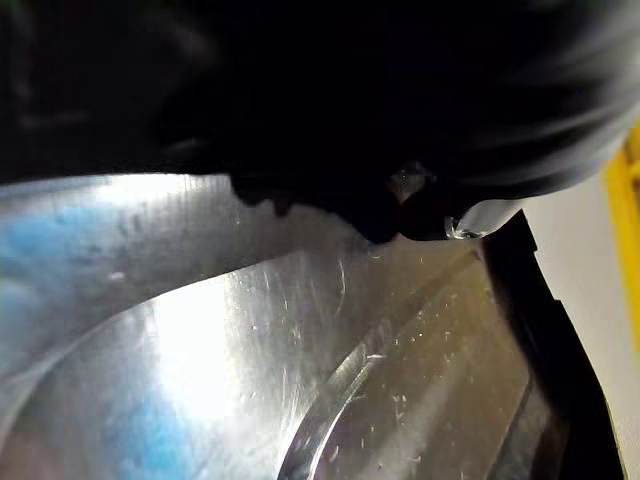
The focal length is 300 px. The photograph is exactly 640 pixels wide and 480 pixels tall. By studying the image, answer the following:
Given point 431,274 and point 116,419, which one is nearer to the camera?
point 116,419

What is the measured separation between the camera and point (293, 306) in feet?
0.308

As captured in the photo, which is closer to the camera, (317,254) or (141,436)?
(141,436)

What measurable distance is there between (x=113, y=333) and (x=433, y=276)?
0.388 ft

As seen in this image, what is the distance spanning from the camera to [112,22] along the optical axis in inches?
2.40

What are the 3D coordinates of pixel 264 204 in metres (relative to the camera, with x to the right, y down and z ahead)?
(-0.019, -0.014, 0.091)

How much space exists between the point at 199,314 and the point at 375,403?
70 mm

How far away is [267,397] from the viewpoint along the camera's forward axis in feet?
0.286

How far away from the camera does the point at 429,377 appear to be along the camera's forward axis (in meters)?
0.131

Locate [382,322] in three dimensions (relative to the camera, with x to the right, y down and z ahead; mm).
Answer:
(21, 28, 117)

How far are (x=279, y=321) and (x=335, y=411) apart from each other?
0.035m

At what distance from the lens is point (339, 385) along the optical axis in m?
0.101

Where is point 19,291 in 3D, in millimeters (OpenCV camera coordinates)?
(-62, 8, 60)

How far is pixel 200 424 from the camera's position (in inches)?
3.07

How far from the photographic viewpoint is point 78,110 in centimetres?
6.6

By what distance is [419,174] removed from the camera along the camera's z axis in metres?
0.092

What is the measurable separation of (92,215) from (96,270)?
1.2 cm

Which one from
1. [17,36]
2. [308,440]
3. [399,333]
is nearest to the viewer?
[17,36]

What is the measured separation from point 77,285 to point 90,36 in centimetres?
5.2

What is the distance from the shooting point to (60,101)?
0.209ft

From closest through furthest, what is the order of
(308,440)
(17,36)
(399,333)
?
1. (17,36)
2. (308,440)
3. (399,333)

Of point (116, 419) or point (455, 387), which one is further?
point (455, 387)
